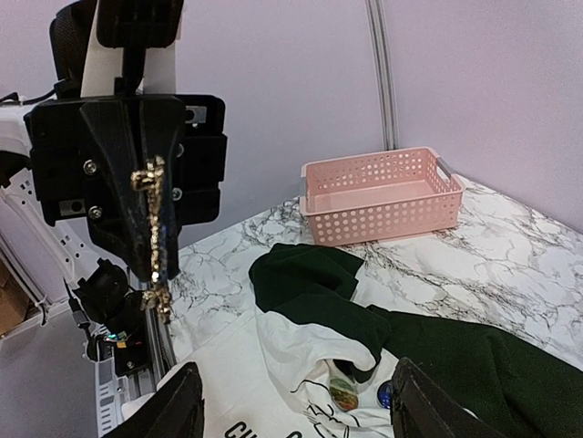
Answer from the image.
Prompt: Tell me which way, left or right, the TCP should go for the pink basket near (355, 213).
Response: right

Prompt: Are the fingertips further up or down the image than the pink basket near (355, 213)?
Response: down

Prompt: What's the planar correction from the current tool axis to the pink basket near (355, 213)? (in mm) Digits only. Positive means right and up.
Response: (106, -121)

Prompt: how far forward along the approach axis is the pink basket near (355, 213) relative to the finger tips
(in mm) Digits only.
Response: 404

